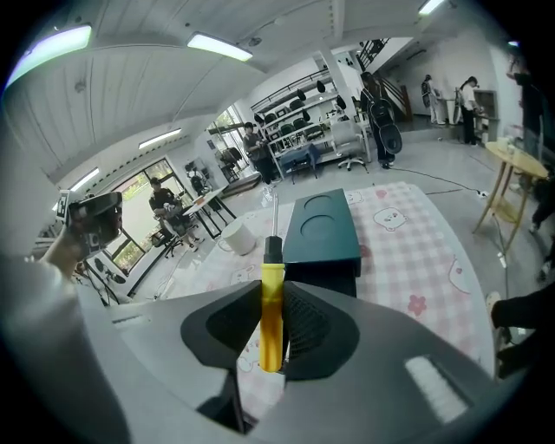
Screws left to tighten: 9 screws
depth of the surface at column 179, row 187
In metres, please.
4.37
closer one? the surface at column 153, row 250 / the surface at column 329, row 165
surface at column 329, row 165
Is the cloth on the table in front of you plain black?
No, it's pink and white checked.
How far from the camera would you say the screwdriver at pixel column 272, row 298 is (metres)?
0.10
Is the gap between the camera and the surface at column 179, row 264 smaller than 4 m? (yes/no)
Yes
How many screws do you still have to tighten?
9 screws
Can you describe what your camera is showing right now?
A gripper holds a screwdriver with a yellow and black handle over a table with a pink checked cloth, in a large room with several people in the background.
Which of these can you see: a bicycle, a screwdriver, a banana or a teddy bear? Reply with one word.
Screwdriver
